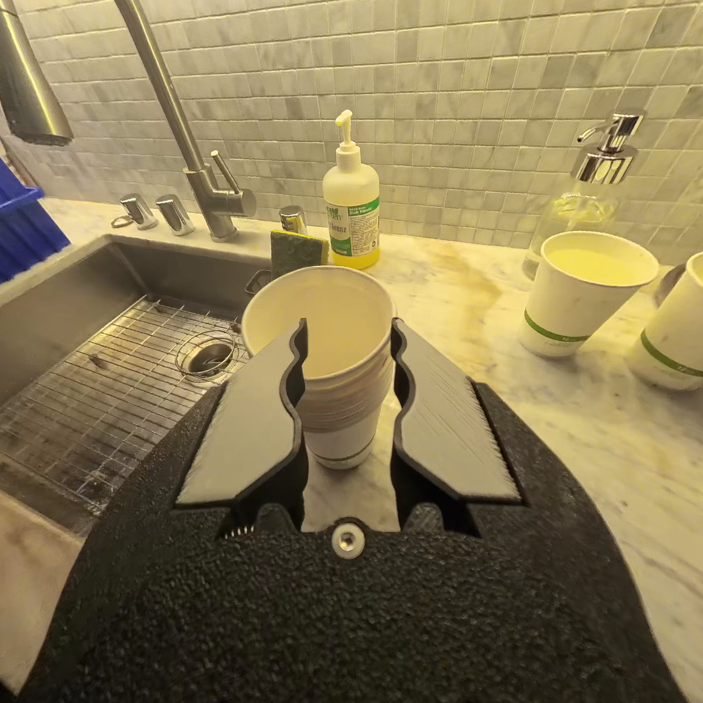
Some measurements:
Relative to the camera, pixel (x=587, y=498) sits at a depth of 6.3 centimeters.
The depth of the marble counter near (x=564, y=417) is 28.4 centimeters.
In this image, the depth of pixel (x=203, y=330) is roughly 66.0 centimeters.
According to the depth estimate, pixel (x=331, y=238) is 44.8 centimeters from the camera.
